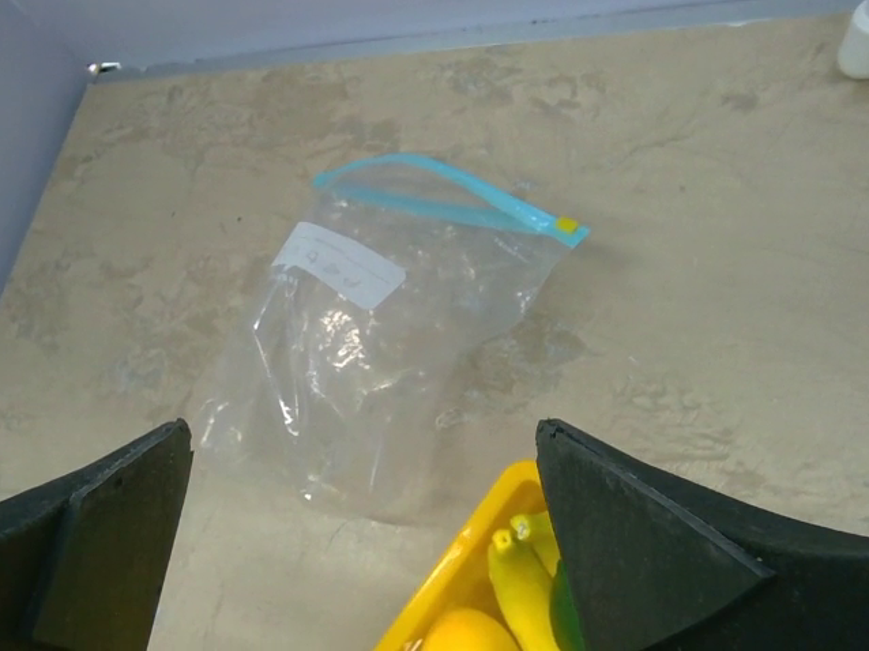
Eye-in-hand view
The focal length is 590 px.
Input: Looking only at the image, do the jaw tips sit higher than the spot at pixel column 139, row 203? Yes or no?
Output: No.
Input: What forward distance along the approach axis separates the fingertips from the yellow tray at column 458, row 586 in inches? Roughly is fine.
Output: Approx. 2 inches.
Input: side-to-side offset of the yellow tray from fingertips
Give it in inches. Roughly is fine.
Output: 2 inches to the right.
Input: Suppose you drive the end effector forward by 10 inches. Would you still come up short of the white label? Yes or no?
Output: No.
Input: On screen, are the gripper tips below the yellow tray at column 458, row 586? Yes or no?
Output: No.
